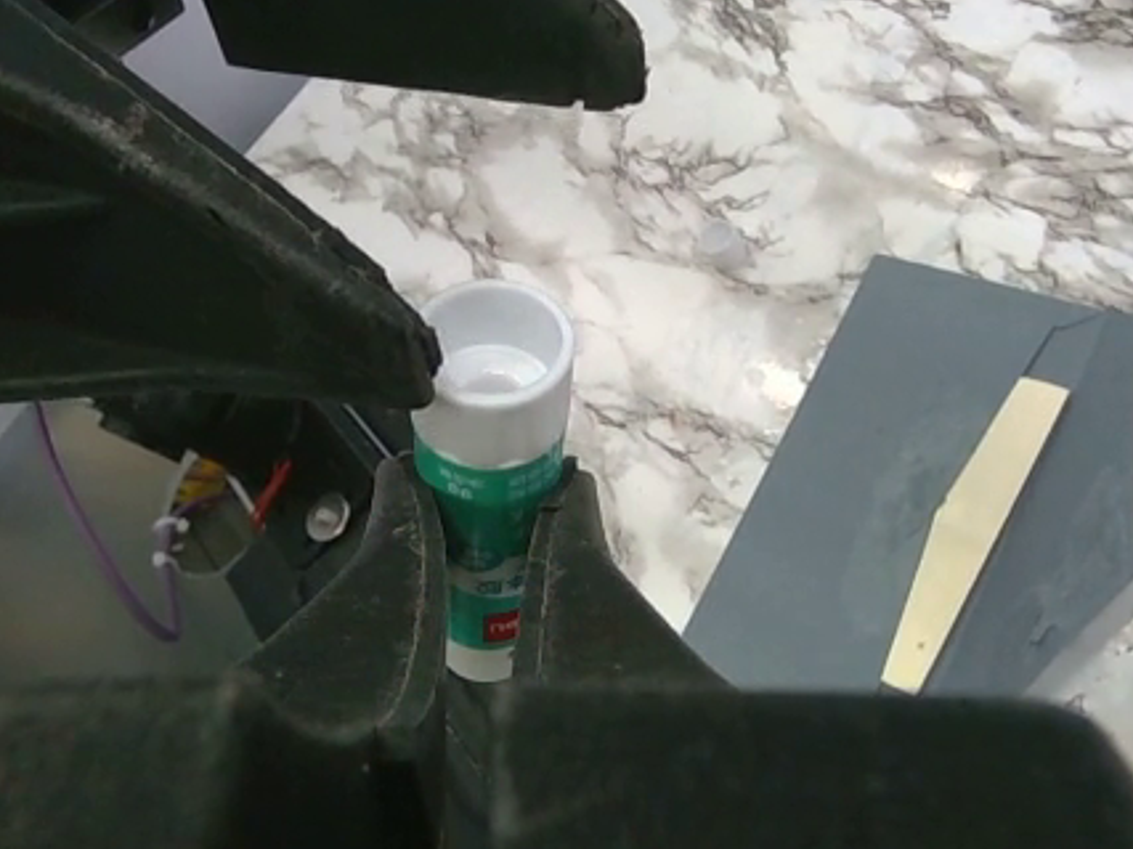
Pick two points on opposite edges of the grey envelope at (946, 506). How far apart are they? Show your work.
True size ≈ 15.9 cm
Opposite edges: (788, 427), (1117, 593)
Size in pixels = √((1117 − 788)² + (593 − 427)²) = 369 px
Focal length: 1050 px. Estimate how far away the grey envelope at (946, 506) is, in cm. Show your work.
Depth = focal length × true size ÷ size in pixels = 1050 × 15.9 ÷ 369 = 45.2 cm
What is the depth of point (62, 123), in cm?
9.5
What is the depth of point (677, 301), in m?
0.56
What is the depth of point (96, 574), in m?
0.70
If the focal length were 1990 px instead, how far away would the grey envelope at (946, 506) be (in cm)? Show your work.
Depth = focal length × true size ÷ size in pixels = 1990 × 15.9 ÷ 369 = 85.7 cm
